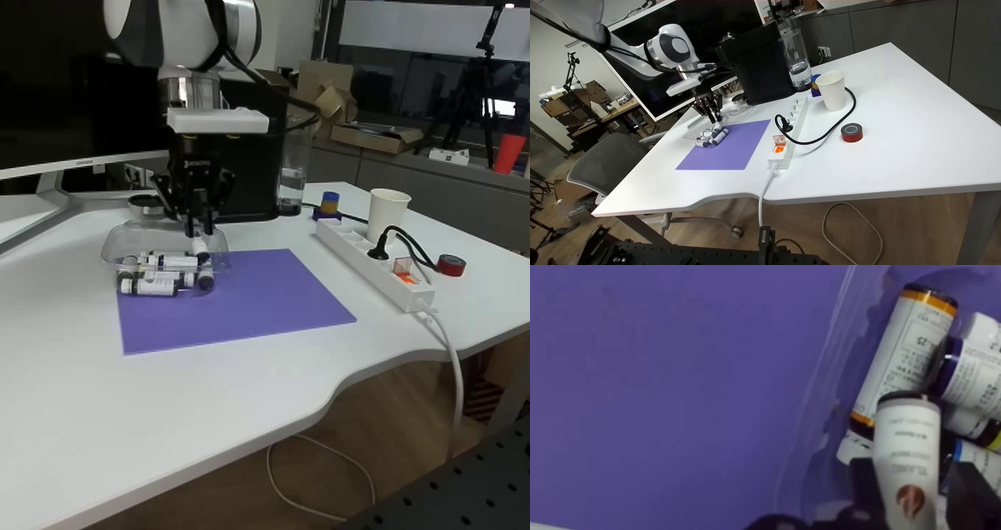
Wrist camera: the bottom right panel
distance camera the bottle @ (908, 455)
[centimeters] Maybe 15.9 cm.
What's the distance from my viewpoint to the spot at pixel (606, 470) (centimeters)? 24.9 cm.
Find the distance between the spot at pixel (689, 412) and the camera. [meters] 0.243 m from the camera.
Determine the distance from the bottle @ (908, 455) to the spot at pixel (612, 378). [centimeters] The distance is about 14.5 cm.
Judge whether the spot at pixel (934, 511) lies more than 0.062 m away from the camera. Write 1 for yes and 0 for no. 1
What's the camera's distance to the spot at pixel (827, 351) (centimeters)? It's roughly 23.3 cm from the lens.
